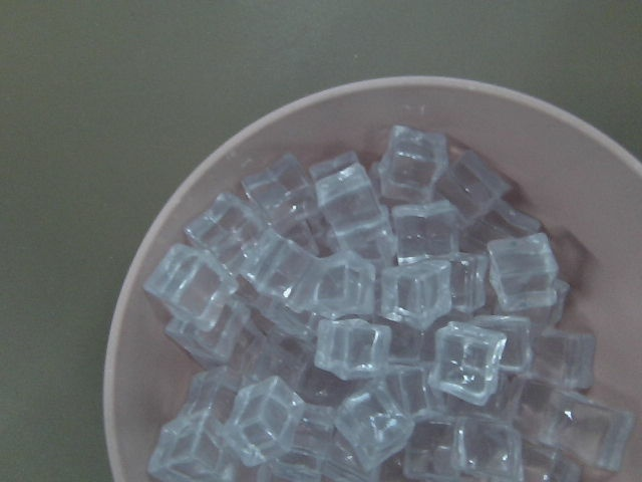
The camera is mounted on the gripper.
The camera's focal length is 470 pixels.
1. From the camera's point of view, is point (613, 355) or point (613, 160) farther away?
point (613, 355)
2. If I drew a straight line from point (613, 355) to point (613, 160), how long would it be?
8.3 centimeters
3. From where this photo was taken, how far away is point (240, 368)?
19.5 centimeters
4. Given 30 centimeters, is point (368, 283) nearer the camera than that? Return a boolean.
true
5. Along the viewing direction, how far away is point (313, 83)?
26.9 centimeters
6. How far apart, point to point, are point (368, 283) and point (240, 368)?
6.5 centimeters
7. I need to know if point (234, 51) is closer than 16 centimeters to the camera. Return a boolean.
false
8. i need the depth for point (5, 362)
26.2 centimeters
